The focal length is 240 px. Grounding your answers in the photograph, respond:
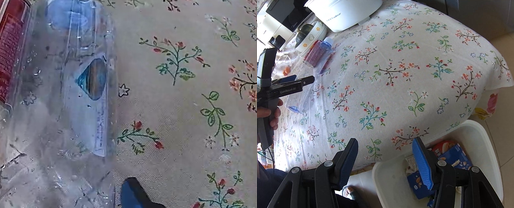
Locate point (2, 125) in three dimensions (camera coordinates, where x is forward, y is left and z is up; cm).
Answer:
(14.1, 8.3, -1.4)

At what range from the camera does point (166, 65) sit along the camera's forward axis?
178 millimetres

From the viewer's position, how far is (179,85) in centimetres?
17.2

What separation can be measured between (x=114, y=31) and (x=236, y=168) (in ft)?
0.453

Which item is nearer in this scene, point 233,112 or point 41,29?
point 41,29

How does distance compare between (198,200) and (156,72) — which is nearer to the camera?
(198,200)

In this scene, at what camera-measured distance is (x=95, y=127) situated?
0.150m

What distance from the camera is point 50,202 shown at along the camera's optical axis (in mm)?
126

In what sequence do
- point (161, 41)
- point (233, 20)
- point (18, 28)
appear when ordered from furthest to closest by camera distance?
point (233, 20) > point (161, 41) > point (18, 28)

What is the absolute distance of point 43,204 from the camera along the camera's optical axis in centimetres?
12.5

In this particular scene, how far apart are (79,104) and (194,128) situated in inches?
3.18

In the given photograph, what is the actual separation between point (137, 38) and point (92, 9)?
0.049m

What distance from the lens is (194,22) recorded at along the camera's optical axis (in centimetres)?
20.5

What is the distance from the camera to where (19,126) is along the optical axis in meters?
0.143

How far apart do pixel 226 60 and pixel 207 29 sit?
35 millimetres

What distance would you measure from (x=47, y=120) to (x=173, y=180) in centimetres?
9.0

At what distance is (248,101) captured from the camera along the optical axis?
0.175 m

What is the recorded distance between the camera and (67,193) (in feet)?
0.426

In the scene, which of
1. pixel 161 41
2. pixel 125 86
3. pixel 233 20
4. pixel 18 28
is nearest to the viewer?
pixel 18 28

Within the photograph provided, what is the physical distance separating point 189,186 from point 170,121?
0.044 m

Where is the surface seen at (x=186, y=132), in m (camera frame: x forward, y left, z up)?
(0.157, -0.040, -0.018)

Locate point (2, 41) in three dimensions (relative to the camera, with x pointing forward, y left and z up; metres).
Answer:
(0.122, 0.072, 0.039)

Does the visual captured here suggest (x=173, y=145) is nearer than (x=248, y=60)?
Yes
